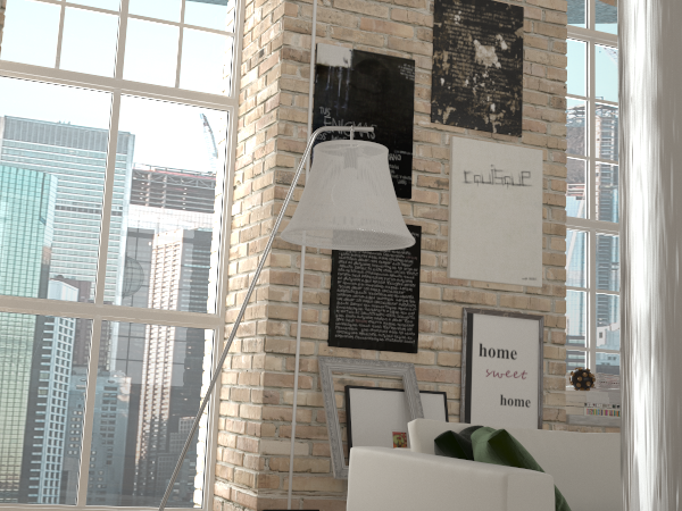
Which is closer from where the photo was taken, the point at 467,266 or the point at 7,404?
the point at 7,404

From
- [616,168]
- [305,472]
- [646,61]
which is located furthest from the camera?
[616,168]

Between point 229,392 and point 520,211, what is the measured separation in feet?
6.21

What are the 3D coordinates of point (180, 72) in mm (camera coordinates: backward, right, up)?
(-5753, -924, 1059)

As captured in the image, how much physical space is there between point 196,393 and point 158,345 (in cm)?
34

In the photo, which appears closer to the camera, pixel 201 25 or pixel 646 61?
pixel 646 61

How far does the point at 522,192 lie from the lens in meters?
5.79

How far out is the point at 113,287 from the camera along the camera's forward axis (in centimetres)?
546

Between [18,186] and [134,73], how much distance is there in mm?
939

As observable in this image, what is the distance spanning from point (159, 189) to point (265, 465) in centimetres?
166

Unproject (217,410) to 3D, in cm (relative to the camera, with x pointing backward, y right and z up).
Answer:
(-560, -68, -86)

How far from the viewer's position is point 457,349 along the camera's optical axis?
5.53 metres

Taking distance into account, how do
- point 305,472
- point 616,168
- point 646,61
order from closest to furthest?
point 646,61, point 305,472, point 616,168

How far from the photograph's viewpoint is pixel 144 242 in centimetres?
556

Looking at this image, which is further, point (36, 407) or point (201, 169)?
point (201, 169)

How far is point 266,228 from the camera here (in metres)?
5.22

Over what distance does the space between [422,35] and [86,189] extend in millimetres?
2044

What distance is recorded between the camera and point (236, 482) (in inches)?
206

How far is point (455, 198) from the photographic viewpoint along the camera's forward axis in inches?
220

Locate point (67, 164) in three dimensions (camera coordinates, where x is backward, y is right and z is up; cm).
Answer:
(-542, -149, 50)

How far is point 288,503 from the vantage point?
5025mm

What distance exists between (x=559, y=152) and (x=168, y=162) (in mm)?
2243

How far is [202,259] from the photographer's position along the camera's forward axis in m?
5.70
